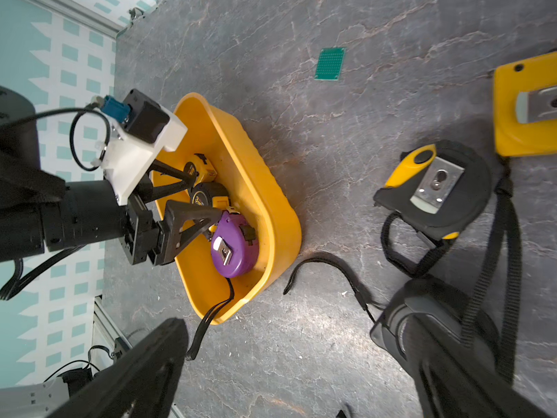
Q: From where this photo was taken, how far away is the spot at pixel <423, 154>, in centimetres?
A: 16.1 centimetres.
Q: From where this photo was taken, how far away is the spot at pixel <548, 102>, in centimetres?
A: 12.5 centimetres.
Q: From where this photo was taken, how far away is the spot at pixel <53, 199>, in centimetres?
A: 21.9 centimetres.
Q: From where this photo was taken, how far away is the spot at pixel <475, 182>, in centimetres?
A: 14.1 centimetres.
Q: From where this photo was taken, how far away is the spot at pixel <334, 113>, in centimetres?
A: 23.9 centimetres.
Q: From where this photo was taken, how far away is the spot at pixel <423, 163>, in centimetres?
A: 16.1 centimetres.
